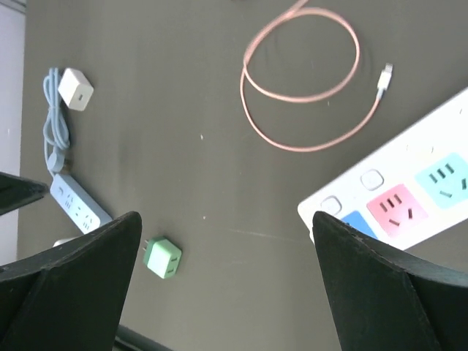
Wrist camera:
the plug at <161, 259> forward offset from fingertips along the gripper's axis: 8.3 cm
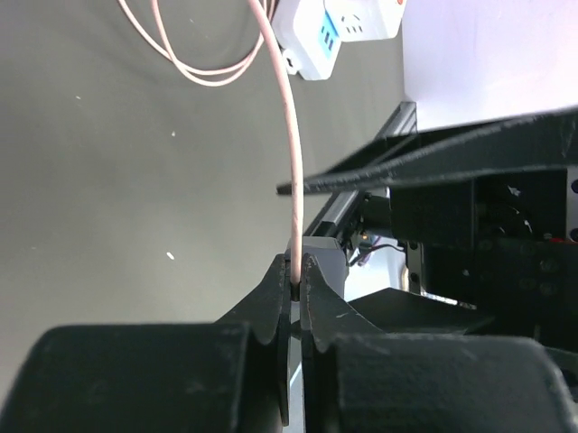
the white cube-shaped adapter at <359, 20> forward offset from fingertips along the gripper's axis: 27.3 cm
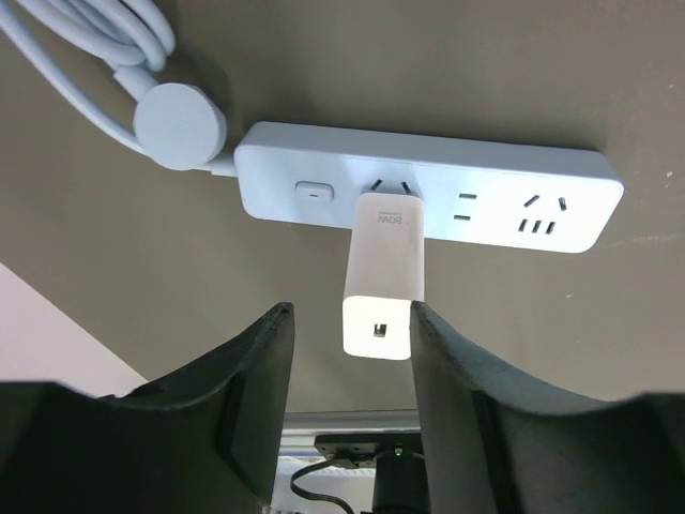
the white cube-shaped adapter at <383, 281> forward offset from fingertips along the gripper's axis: 1.5 cm
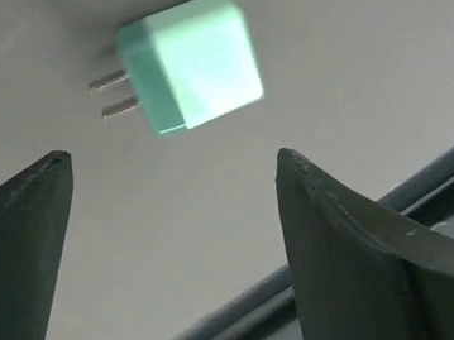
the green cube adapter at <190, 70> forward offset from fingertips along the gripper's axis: 3.9 cm
